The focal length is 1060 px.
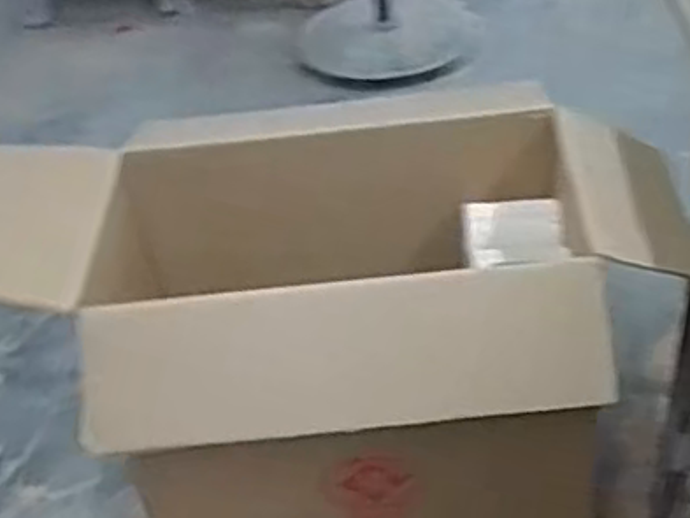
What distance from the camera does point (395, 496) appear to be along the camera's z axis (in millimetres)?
1075

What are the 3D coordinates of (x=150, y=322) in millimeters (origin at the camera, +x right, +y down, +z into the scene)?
(-163, 54, 915)

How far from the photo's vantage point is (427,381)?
36.84 inches

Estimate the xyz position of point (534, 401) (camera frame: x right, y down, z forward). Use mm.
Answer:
(168, 125, 920)

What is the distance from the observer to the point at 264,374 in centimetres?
93.6

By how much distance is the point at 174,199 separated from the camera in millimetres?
1192

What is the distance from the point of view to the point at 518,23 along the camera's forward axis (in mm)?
2409

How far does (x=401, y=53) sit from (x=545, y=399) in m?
1.502

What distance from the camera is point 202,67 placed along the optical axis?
242.6 cm

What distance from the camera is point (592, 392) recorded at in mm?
902

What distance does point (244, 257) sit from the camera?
4.107 ft

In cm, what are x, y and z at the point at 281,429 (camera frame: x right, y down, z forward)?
(-5.4, 15.1, 94.1)

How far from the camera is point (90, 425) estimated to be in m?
0.908
